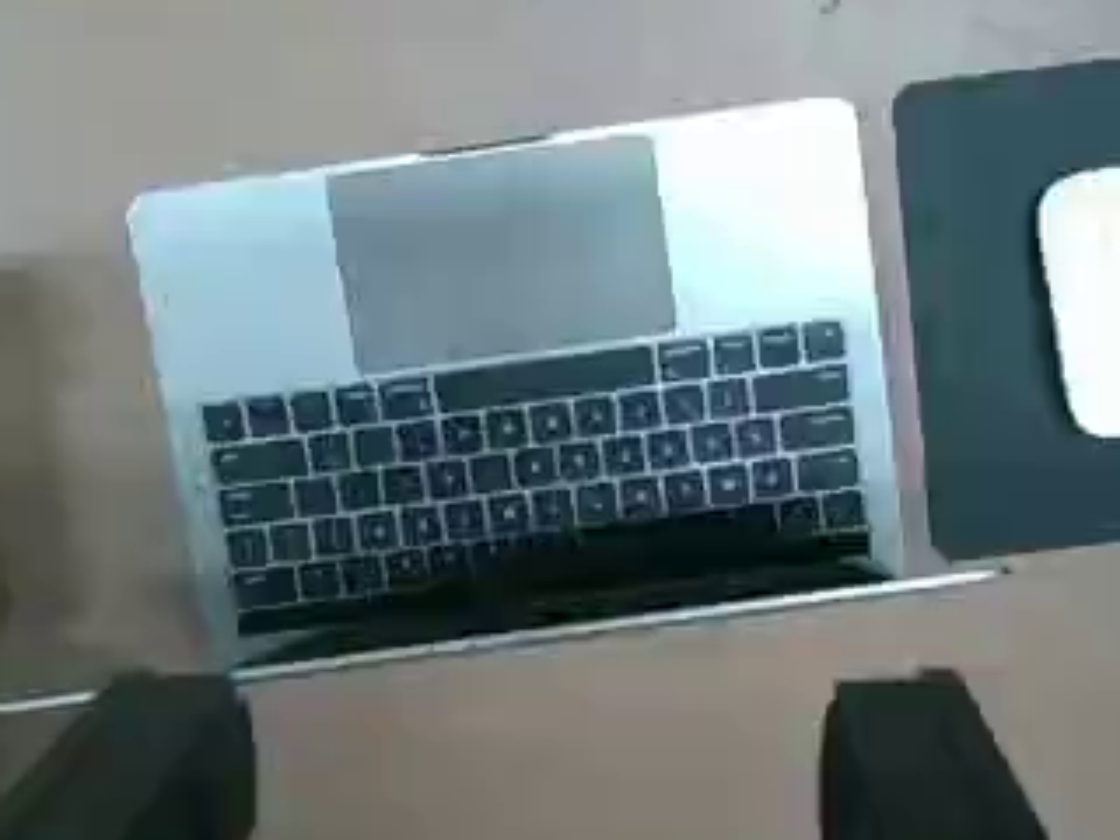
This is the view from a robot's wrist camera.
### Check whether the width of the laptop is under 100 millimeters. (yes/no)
No

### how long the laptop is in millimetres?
306

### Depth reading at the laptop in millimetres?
575

